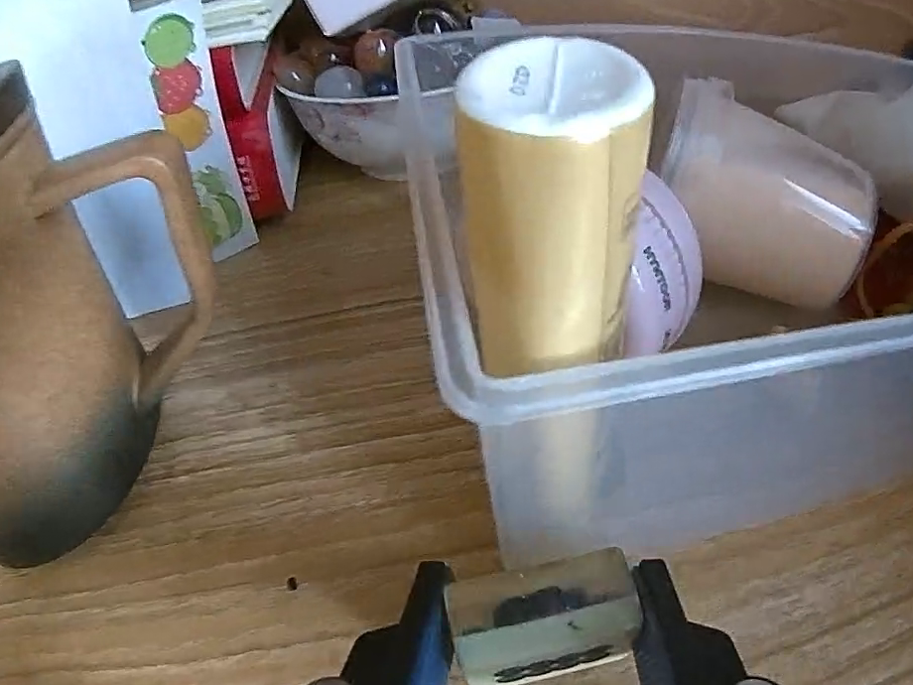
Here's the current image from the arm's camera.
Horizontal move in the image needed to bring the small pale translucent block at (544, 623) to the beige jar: right.
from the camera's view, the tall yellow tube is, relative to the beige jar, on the left.
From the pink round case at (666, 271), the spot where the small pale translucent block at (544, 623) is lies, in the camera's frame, 2.7 cm left, 6.8 cm down and 3.2 cm back.
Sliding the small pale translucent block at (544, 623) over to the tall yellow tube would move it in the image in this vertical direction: up.
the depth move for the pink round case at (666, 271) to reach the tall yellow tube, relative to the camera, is closer
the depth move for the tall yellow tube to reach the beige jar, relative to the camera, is farther
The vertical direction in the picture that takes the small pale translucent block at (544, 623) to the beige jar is up.
